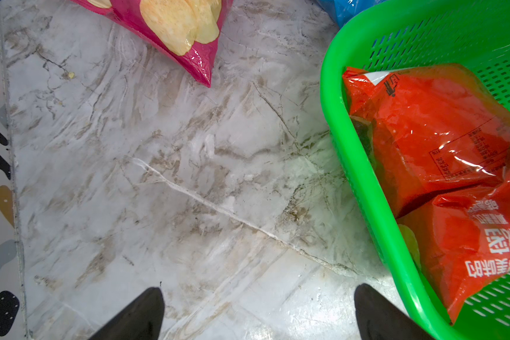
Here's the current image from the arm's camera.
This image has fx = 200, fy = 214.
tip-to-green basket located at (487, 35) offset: Right: 23.8cm / up: 12.3cm / forward: 18.6cm.
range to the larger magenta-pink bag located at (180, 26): 19.9cm.
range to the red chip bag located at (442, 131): 14.5cm.
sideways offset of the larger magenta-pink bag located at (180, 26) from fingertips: Left: 7.8cm.
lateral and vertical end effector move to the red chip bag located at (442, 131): Right: 13.5cm / up: 5.4cm.
